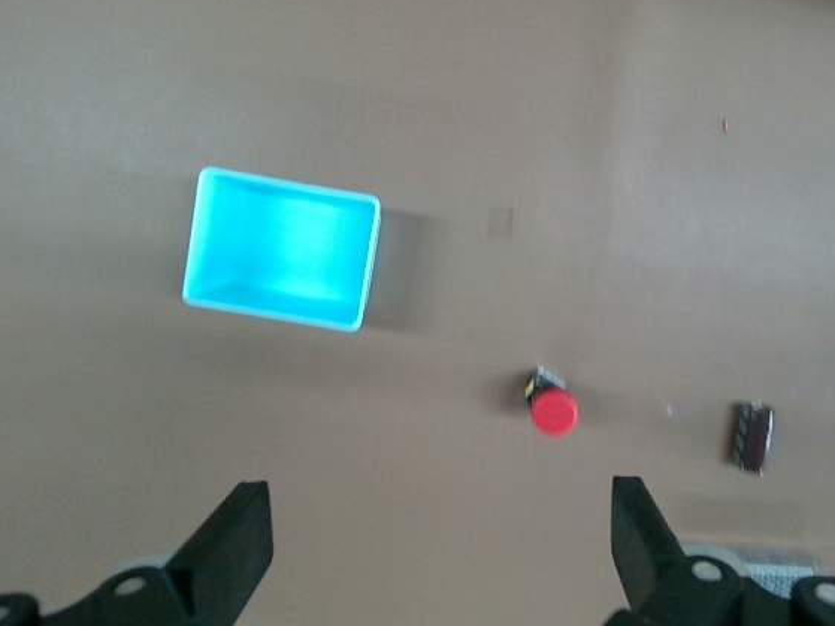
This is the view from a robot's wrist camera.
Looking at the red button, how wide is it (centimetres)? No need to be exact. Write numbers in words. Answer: Four centimetres
